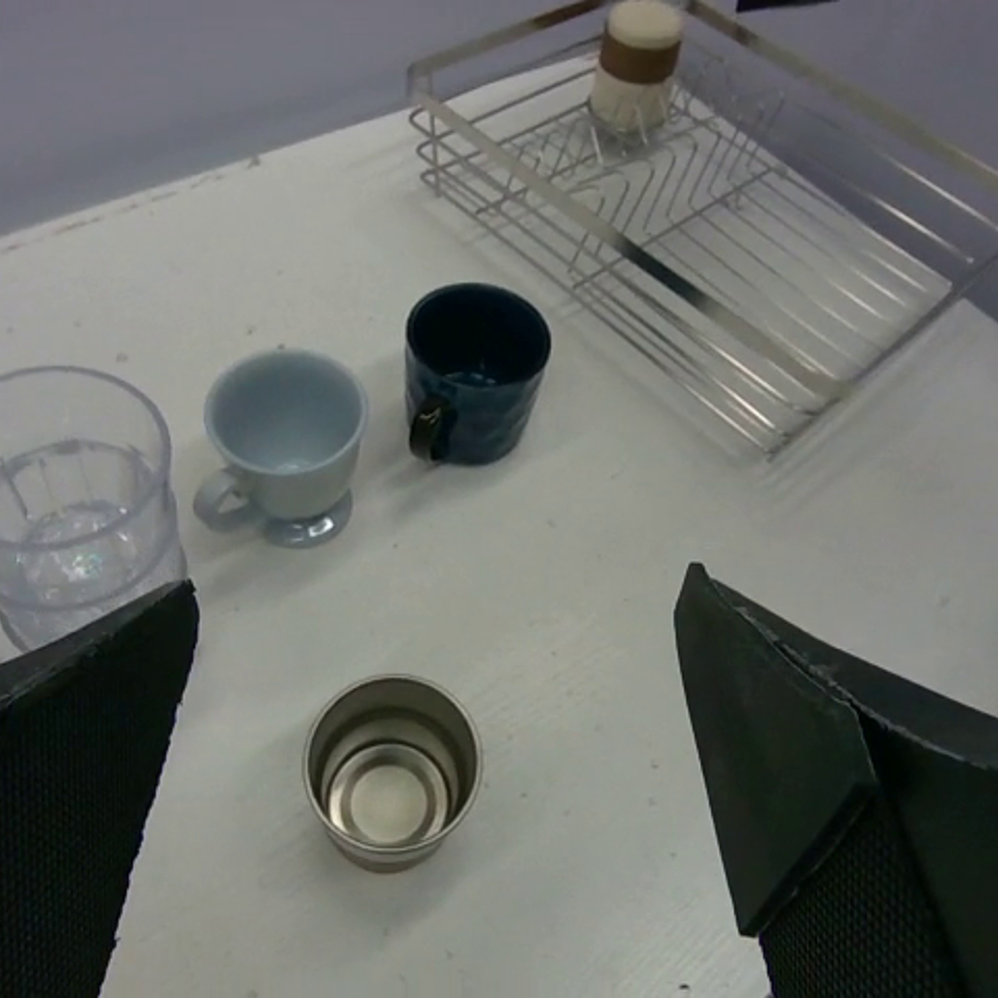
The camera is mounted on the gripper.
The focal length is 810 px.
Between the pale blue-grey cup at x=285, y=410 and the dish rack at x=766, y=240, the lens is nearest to the pale blue-grey cup.
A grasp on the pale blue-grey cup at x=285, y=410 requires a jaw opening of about 0.077 meters.
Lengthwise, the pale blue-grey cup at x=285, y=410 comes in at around 0.109 meters.
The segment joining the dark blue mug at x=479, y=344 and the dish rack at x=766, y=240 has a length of 0.323 meters.
